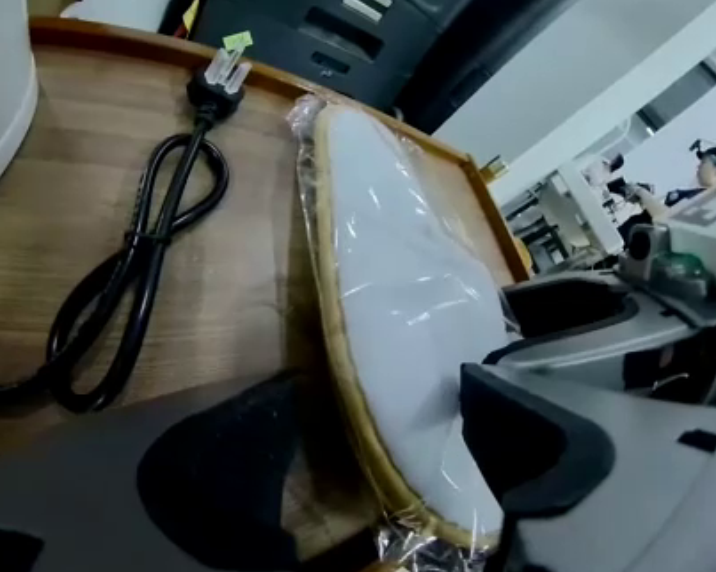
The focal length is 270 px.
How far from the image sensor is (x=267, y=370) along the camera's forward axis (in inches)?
4.50

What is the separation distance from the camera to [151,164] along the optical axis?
3.79 inches

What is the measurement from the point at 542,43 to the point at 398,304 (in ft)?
2.536

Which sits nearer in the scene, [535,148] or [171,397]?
[171,397]

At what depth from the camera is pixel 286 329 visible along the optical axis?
0.125 meters

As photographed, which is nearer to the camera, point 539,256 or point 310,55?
point 310,55

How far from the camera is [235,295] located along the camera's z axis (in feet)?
0.384

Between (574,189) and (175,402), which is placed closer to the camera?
(175,402)

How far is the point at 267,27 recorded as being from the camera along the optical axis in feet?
1.288

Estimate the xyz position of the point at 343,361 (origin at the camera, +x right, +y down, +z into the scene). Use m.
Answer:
(-0.005, 0.027, 0.097)

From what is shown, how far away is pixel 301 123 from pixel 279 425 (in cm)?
16.6

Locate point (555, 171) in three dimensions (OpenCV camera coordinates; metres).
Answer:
(0.567, -0.317, 0.602)

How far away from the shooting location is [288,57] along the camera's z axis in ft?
1.540

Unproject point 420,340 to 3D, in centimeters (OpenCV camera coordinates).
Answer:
(2.5, 2.2, 10.7)

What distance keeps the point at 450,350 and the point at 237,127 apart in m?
0.172

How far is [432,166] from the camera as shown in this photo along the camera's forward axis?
26.4cm

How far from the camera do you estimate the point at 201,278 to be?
0.364 feet

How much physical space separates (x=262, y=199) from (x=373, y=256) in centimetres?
7.3

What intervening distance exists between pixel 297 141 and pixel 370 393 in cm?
15.6

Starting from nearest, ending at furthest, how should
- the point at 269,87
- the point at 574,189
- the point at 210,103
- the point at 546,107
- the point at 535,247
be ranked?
the point at 210,103 < the point at 269,87 < the point at 546,107 < the point at 574,189 < the point at 535,247

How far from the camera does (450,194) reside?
0.860 feet

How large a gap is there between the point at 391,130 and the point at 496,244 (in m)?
0.171

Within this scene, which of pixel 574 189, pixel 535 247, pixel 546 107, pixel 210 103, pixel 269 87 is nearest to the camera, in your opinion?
pixel 210 103
